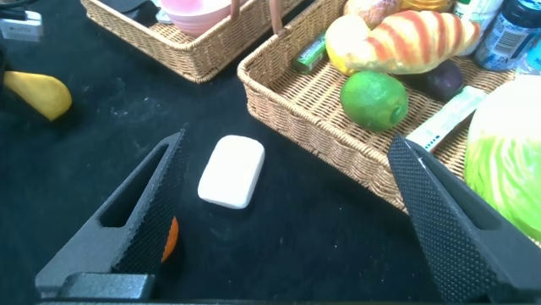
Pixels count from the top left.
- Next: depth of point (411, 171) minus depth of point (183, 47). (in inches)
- about -10.7 inches
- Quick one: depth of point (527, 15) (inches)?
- about 11.9 inches
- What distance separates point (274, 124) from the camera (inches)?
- about 14.0 inches
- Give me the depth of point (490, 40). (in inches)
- about 13.4 inches
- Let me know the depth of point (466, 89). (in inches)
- about 12.9 inches
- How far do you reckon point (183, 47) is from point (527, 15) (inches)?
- about 16.1 inches
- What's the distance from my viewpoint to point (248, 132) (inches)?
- about 14.5 inches
